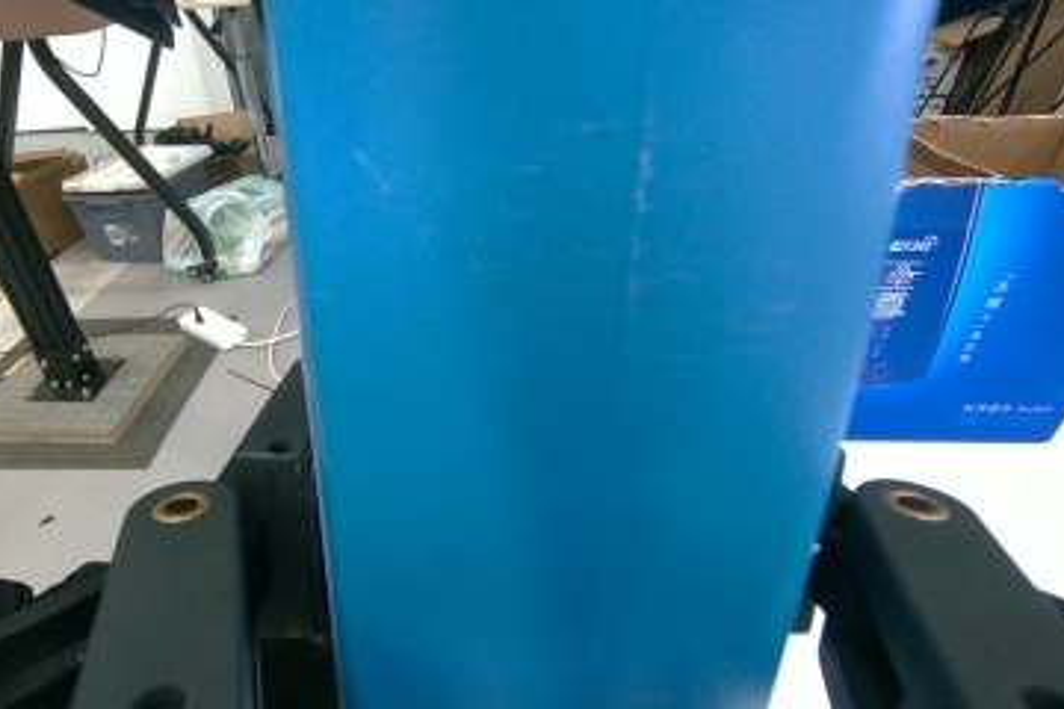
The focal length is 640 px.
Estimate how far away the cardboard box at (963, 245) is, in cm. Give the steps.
Actual size ≈ 18.6 cm
Endpoints: (963, 119), (963, 438)
Size in pixels = 438 - 119 = 319 px
Distance from the camera = focal length * actual size / size in pixels = 640 * 18.6 / 319 = 37.3 cm
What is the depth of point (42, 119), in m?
3.164
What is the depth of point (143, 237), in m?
2.265
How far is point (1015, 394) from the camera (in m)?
0.357
